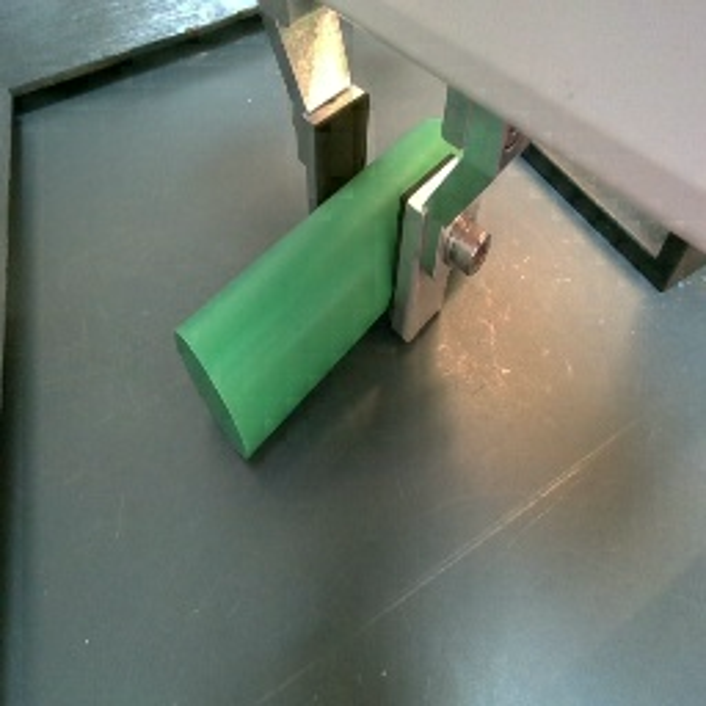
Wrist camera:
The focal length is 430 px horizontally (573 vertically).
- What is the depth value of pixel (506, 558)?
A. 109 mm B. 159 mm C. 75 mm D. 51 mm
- A. 109 mm
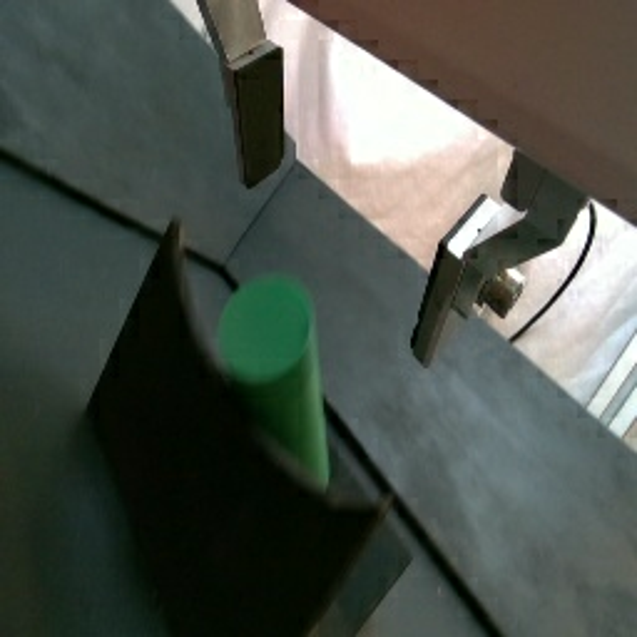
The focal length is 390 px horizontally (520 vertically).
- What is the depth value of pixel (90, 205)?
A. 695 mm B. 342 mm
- B. 342 mm
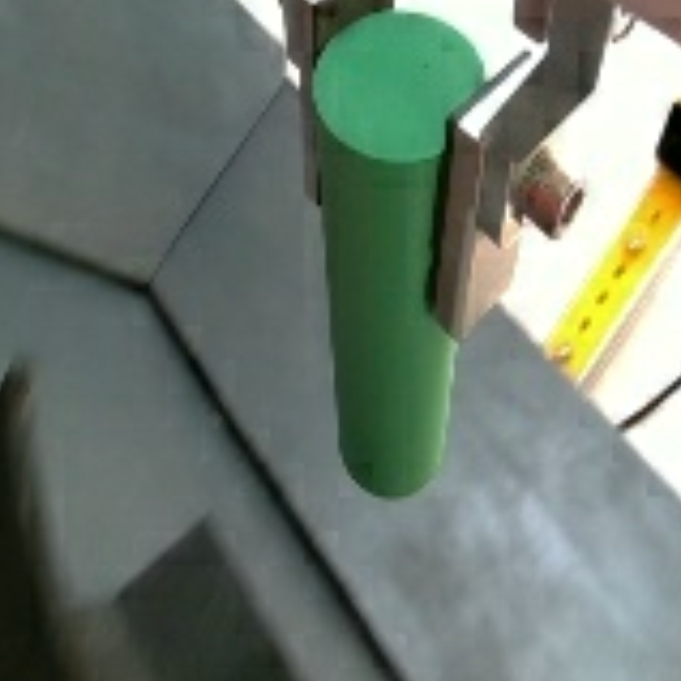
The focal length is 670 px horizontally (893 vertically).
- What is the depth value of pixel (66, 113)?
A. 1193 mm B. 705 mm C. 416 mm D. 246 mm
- C. 416 mm
